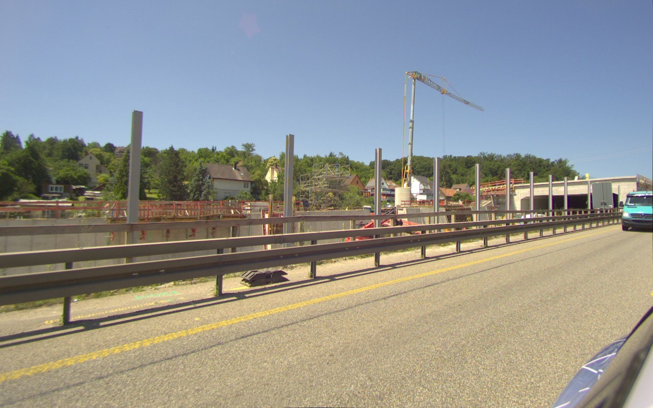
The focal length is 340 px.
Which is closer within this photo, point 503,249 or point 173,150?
point 503,249

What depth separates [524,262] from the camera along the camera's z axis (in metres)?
8.51

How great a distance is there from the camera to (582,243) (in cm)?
1258

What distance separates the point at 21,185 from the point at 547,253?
263 feet

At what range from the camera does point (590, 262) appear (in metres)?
8.44

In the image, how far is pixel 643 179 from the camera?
5736cm

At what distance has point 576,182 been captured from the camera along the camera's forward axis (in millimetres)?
63232

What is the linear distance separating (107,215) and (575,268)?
95.8ft

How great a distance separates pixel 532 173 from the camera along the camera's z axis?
28.5 m

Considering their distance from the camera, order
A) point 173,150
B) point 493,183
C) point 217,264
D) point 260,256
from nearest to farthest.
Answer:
point 217,264
point 260,256
point 173,150
point 493,183

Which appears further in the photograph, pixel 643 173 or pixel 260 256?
pixel 643 173

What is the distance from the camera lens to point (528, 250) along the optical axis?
10775mm

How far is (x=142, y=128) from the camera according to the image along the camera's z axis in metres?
9.11

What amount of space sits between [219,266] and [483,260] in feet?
87.1

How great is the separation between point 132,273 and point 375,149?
2208 cm

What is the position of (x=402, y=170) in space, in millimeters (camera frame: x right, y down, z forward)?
(16478, -5880, 69183)

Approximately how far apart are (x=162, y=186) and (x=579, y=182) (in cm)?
7434

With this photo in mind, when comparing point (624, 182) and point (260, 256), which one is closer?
point (260, 256)

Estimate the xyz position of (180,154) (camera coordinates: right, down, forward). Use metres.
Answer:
(-23.08, -7.14, 55.06)

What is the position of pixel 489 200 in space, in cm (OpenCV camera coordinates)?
(3521, 14, 7119)

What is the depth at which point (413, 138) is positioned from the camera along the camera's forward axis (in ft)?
234

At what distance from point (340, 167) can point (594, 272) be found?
49.5 m

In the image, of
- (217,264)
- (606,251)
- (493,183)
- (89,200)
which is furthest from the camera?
(493,183)
